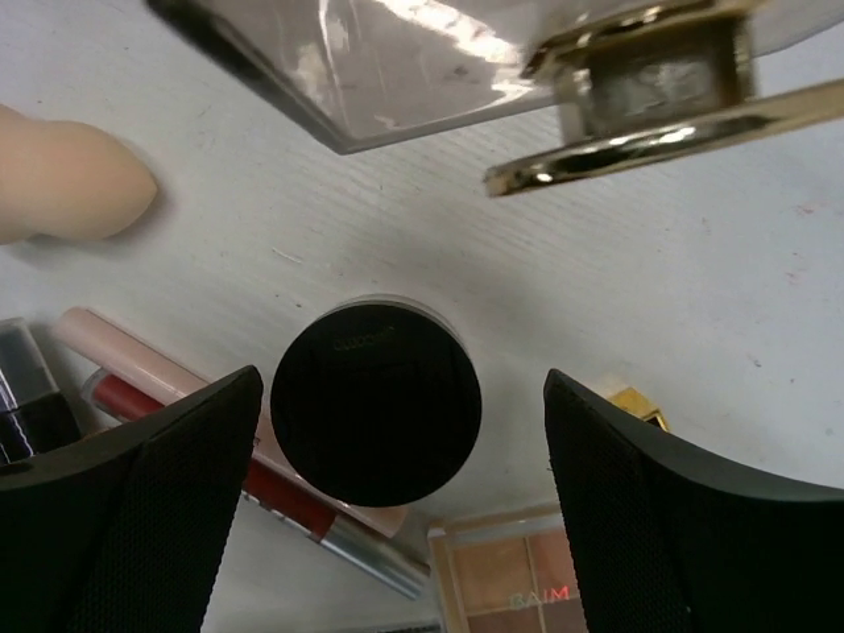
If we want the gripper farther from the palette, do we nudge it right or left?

left

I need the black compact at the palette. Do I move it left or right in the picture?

right

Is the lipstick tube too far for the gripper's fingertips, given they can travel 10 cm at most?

no

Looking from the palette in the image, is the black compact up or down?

up

